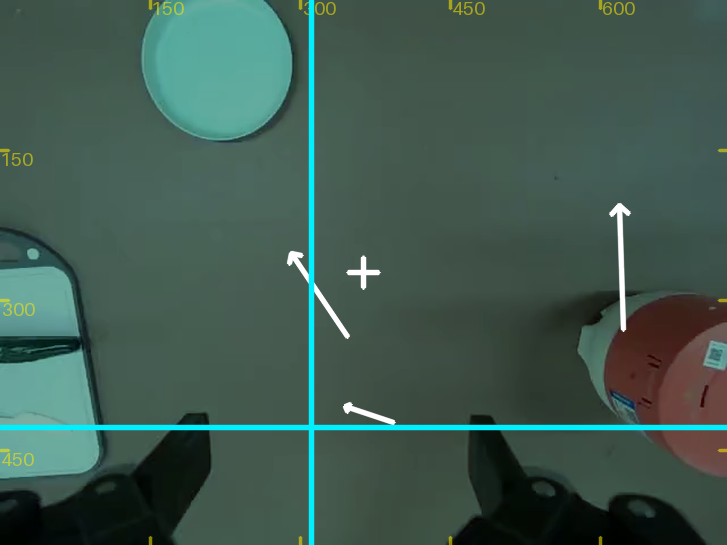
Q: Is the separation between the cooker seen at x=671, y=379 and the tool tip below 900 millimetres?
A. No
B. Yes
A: B
